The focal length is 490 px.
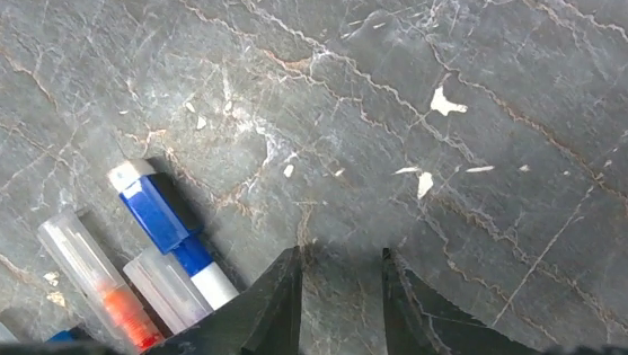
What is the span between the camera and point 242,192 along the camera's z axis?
15.6 cm

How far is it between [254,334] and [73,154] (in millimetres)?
111

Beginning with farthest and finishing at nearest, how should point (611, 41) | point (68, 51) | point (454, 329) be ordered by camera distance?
point (68, 51) > point (611, 41) > point (454, 329)

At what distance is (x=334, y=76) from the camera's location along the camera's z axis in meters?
0.15

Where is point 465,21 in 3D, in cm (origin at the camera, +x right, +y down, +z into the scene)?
(4.5, -4.6, 14.3)

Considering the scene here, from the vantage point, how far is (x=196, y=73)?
0.16 m

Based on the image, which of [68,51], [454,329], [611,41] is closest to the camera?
[454,329]

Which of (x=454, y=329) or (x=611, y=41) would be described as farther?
(x=611, y=41)

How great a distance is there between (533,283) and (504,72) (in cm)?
6.5

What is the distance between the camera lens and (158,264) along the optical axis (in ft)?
0.52

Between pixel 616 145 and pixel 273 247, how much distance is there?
0.11 m

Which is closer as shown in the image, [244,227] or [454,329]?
[454,329]

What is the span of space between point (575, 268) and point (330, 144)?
8.4 cm

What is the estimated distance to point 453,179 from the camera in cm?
14.6

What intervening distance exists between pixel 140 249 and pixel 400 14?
11.1 cm

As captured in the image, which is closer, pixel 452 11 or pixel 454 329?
pixel 454 329

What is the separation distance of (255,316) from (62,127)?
0.11m

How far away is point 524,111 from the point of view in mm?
142

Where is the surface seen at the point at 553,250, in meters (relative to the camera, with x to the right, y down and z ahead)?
(0.073, 0.022, 0.143)

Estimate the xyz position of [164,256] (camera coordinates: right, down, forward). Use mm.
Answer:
(-47, 25, 157)

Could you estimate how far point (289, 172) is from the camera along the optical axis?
15.4 cm

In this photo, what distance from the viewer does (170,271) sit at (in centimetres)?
15.9

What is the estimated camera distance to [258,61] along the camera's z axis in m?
0.15
